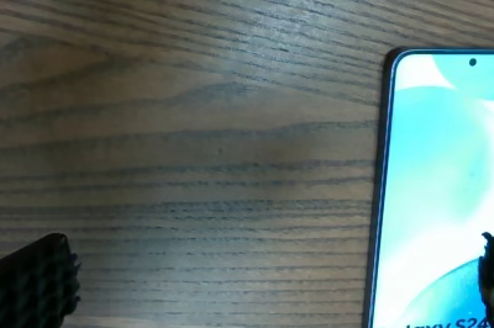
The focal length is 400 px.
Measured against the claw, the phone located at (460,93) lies right.
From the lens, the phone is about 0.175 meters away.
